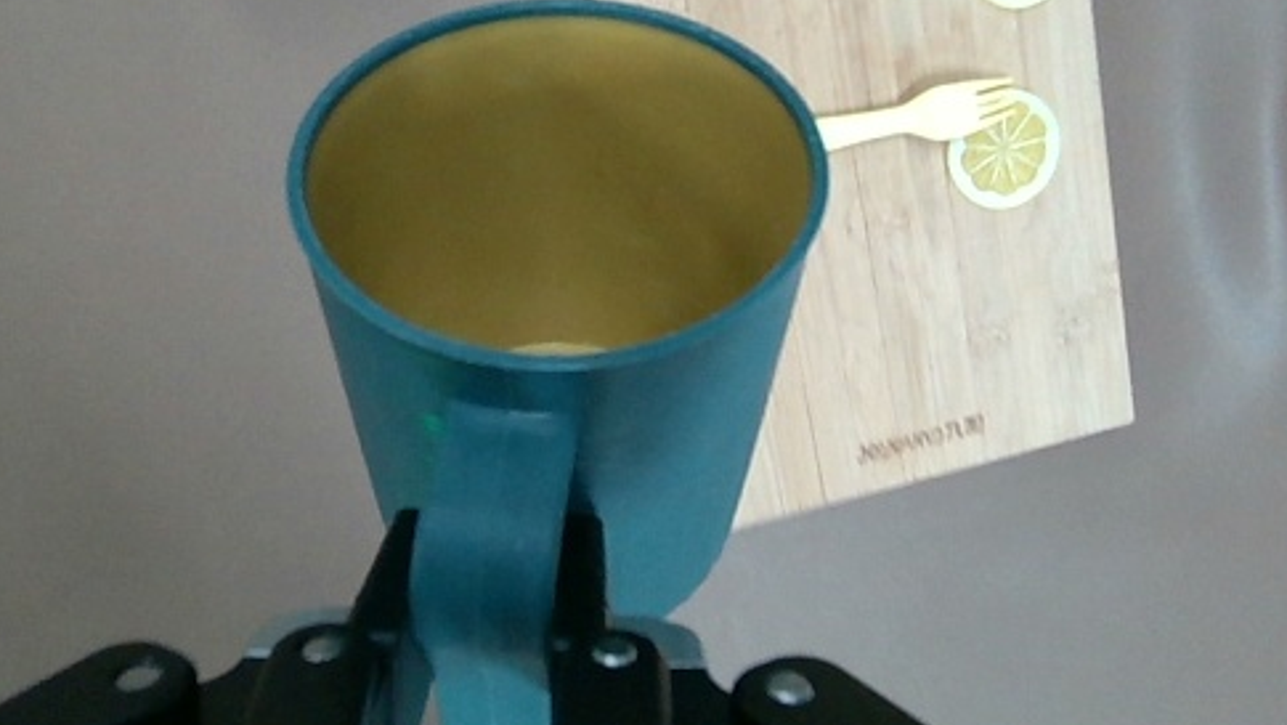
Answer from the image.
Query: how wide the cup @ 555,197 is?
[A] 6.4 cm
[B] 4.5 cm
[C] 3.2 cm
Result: A
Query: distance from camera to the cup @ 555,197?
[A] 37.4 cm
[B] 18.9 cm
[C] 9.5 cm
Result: B
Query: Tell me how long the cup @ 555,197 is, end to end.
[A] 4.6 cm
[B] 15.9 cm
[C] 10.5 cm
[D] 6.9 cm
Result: C
